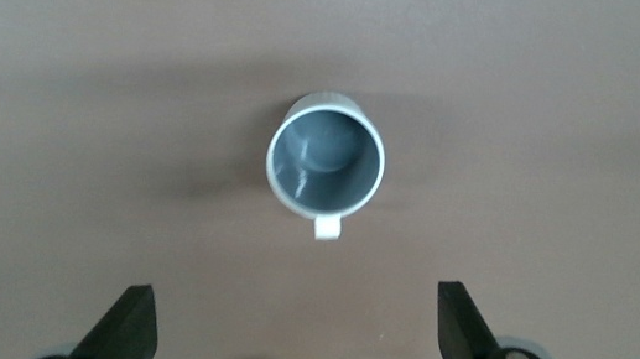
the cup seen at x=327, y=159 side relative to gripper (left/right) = right
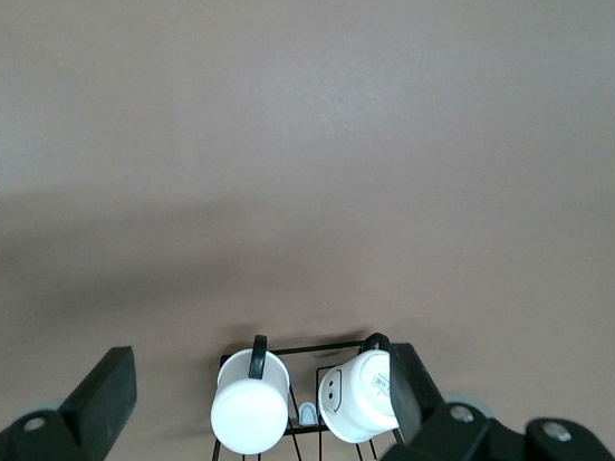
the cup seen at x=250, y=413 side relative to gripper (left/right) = left
